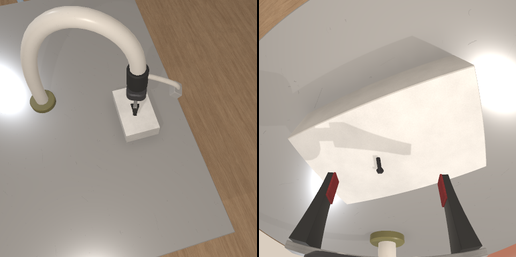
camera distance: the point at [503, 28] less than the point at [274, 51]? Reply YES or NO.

YES

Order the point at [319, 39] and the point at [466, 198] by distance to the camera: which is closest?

the point at [319, 39]

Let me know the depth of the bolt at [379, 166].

15.7 centimetres

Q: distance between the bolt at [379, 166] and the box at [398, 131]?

4.1 centimetres

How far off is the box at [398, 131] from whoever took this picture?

14.1 centimetres

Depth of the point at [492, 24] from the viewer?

13.0 centimetres

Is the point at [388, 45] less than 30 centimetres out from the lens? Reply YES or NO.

YES

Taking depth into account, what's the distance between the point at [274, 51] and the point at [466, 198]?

38.5 centimetres

